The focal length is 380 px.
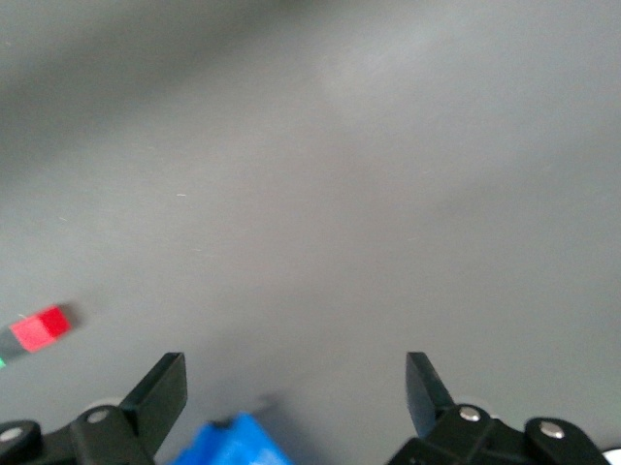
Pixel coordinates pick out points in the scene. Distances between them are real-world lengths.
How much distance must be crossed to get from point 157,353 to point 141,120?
0.29 m

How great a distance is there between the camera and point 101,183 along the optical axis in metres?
0.45

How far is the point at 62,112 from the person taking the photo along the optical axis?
43.2 cm

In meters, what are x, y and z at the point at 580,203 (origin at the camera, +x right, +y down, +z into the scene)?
(0.346, -0.039, 0.481)

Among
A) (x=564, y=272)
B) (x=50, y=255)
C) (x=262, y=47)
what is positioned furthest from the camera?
(x=564, y=272)

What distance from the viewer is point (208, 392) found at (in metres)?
0.50

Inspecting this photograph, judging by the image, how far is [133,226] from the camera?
1.504ft

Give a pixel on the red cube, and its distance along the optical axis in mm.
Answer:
[44,326], 443 mm

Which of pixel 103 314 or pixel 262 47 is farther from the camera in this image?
pixel 103 314

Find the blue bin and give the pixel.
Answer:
(233,443)

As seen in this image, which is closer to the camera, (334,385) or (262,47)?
(262,47)

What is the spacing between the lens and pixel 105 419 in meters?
0.10

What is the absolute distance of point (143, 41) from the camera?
0.42 m

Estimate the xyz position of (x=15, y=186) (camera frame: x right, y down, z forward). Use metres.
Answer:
(-0.356, -0.057, 0.444)

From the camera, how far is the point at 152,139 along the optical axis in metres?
0.44

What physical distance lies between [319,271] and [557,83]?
0.37 metres

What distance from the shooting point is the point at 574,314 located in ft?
1.66

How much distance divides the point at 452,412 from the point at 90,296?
0.49 meters

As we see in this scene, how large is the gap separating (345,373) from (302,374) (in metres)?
0.06
